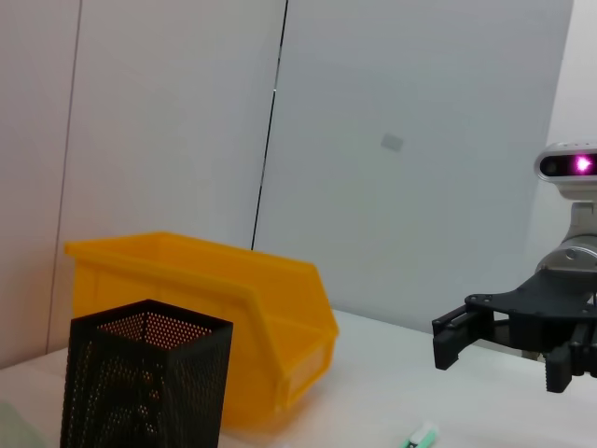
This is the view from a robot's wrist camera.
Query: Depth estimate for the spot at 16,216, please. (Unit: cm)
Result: About 50.2 centimetres
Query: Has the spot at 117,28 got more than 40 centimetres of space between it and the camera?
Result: Yes
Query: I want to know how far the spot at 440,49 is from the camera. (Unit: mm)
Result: About 797 millimetres
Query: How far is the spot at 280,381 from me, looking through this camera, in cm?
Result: About 42.2 centimetres
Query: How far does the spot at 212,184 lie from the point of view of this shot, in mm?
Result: About 778 millimetres
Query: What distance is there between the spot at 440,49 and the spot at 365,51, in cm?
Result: About 10.6 centimetres
